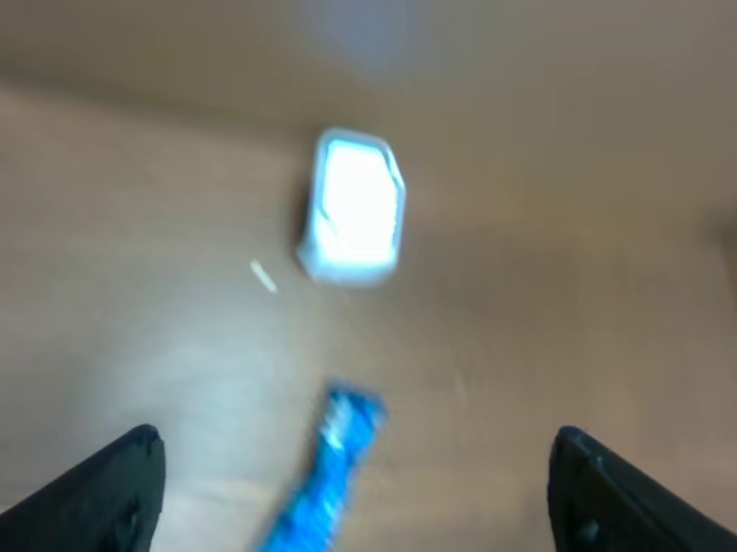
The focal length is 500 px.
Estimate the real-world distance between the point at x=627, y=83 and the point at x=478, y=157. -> 18.1 cm
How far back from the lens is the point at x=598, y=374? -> 73.6 cm
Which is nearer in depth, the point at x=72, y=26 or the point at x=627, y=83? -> the point at x=72, y=26
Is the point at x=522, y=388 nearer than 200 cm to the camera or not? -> yes
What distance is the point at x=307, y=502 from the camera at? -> 48.3 cm
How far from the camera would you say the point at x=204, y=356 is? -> 49.8 cm
